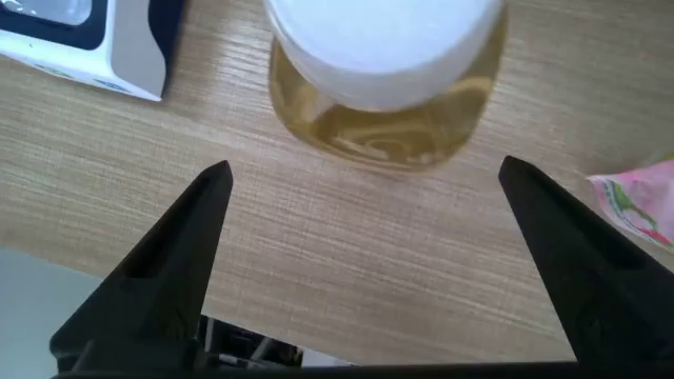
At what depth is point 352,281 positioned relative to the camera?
217 mm

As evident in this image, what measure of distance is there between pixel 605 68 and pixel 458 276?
14.7 cm

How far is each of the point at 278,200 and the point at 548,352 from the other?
0.189 meters

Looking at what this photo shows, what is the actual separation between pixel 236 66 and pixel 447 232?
169 mm

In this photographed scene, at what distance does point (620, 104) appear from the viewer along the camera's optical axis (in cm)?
19.6

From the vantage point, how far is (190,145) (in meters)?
0.226

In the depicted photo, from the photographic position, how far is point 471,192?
0.207 meters

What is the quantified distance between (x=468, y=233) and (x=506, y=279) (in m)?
0.036

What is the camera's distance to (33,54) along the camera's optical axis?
0.599 feet

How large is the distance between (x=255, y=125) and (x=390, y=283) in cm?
13.1

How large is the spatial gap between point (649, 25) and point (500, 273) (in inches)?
6.42

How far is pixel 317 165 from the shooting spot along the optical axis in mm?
216

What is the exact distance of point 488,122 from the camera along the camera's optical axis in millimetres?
204

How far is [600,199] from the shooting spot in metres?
0.199

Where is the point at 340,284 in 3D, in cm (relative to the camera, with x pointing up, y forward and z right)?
(-6.1, 21.8, 0.3)

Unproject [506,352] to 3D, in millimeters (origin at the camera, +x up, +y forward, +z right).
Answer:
(-100, 210, 104)

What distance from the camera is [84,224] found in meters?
0.237

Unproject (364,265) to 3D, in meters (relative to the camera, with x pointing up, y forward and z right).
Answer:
(-0.048, 0.216, 0.018)
